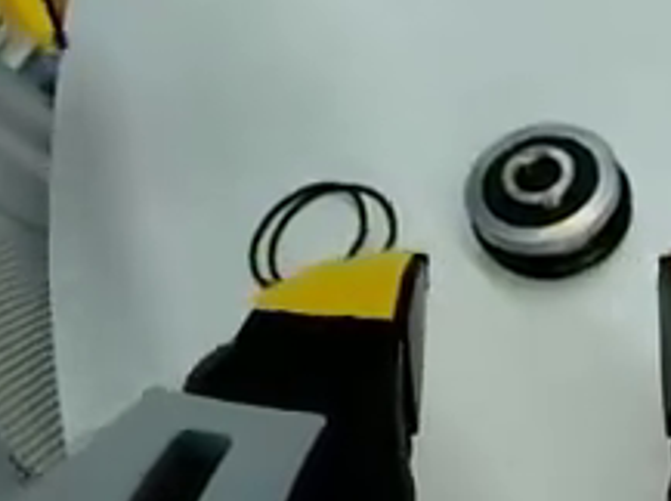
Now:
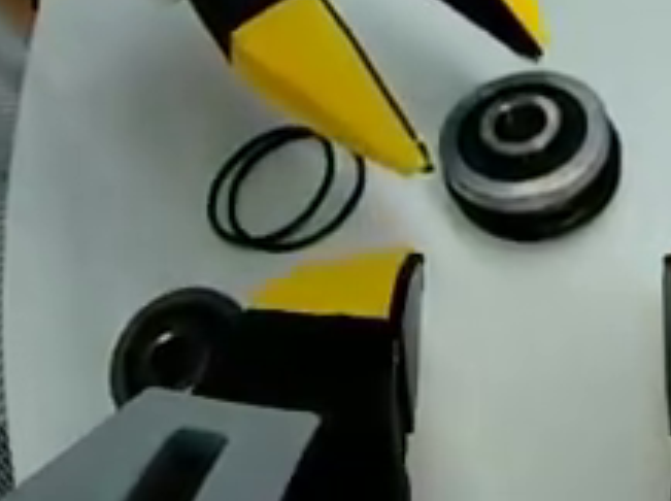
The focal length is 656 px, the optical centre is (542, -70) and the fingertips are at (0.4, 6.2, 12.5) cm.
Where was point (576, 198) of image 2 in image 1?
[593, 239]
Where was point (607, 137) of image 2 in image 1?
[618, 182]
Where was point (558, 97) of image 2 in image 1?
[571, 148]
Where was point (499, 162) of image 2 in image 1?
[520, 210]
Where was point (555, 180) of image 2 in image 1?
[572, 225]
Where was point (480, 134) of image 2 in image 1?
[502, 185]
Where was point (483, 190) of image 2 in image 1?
[507, 236]
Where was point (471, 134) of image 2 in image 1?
[494, 185]
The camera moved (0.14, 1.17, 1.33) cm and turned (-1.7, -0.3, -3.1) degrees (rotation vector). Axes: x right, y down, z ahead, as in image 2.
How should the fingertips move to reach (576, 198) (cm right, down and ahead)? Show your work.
Same point in image 1: (593, 239)
Lens distortion: too large to triangulate
Depth by eye ~ 13.9 cm
Right of the camera ~ 0.8 cm
Down from the camera ~ 6.0 cm
From the fingertips = (right, down, depth) - fingertips = (0.8, 6.0, 13.9) - (0.4, 6.2, 12.5) = (0.4, -0.2, 1.4) cm
If I closed now, would that point be between the fingertips? maybe
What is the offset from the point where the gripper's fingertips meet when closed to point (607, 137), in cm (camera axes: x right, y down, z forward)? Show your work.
Same point in image 1: (618, 182)
Lens distortion: too large to triangulate
Depth by eye ~ 14.9 cm
Right of the camera ~ 1.5 cm
Down from the camera ~ 4.9 cm
From the fingertips = (right, down, depth) - fingertips = (1.5, 4.9, 14.9) - (0.4, 6.2, 12.5) = (1.1, -1.3, 2.4) cm
If I closed now, would that point be between the fingertips? no
